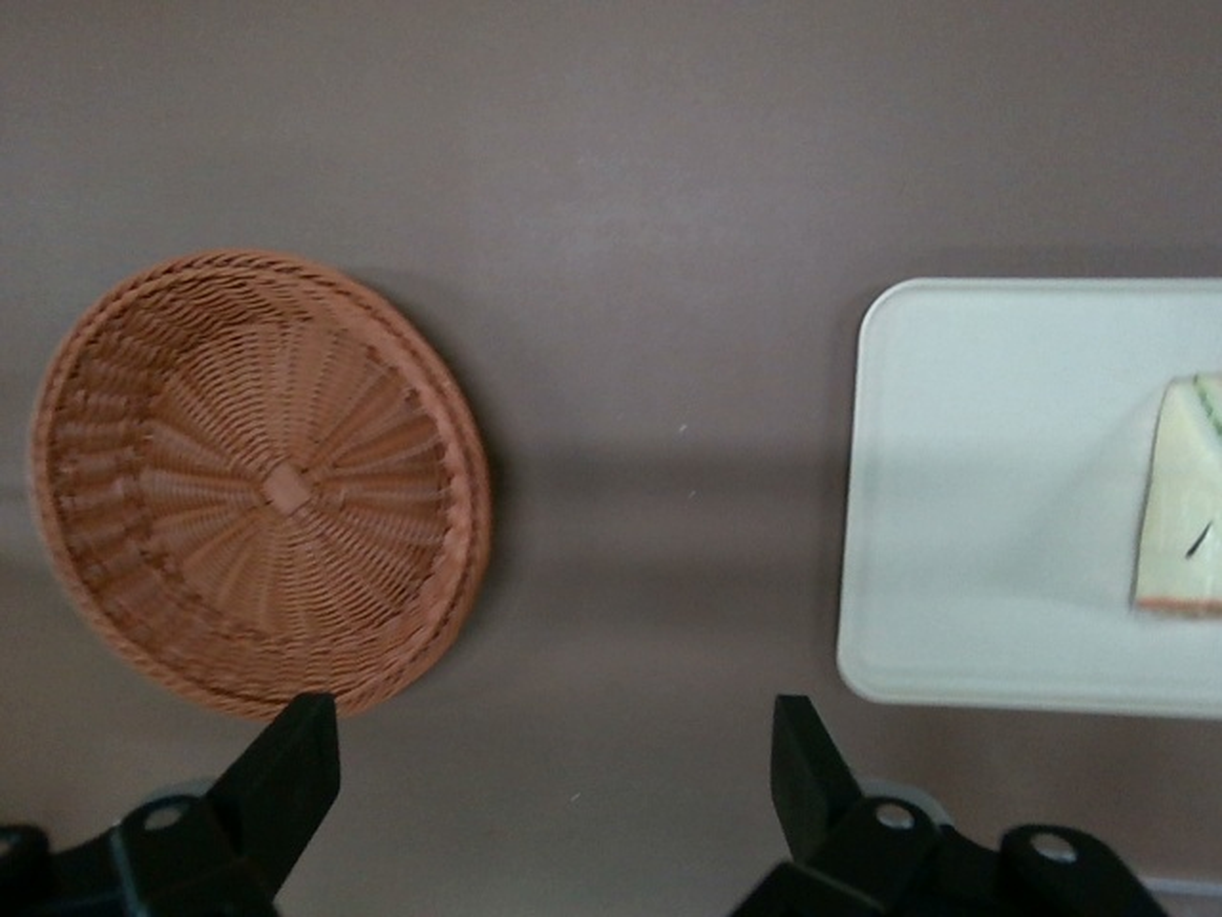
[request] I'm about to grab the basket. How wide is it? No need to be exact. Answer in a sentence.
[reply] For the basket, the width is 289 mm.
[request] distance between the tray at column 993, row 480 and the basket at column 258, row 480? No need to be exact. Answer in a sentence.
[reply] The estimated distance from the basket to the tray is 471 mm.
